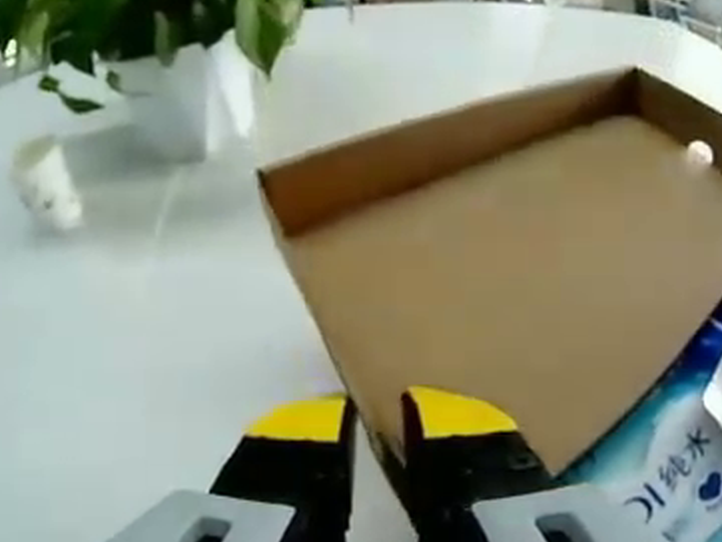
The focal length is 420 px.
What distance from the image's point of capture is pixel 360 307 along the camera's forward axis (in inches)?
6.77

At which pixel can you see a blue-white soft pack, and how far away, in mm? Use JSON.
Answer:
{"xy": [671, 479], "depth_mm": 139}

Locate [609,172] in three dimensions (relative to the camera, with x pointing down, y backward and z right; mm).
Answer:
(-55, -218, 150)

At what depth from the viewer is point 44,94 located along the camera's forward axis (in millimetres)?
639

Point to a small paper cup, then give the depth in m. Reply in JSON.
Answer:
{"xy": [42, 180], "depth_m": 0.304}

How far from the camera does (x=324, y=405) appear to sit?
4.24 inches

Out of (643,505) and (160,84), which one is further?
(160,84)

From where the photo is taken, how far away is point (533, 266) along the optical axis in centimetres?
18.0

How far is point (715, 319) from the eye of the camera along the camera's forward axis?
0.543ft

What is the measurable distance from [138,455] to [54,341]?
0.13 meters

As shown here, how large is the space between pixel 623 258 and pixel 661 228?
39mm

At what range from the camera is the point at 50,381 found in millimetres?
245

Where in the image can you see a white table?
[28, 369]

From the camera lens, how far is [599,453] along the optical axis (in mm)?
156

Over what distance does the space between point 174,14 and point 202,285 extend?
0.22 m

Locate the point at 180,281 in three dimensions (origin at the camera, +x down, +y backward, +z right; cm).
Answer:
(1.2, -30.4, -13.8)

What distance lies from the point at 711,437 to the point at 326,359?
222mm

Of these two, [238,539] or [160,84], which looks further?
[160,84]

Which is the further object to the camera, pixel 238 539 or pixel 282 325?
pixel 282 325

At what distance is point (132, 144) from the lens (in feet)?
1.47
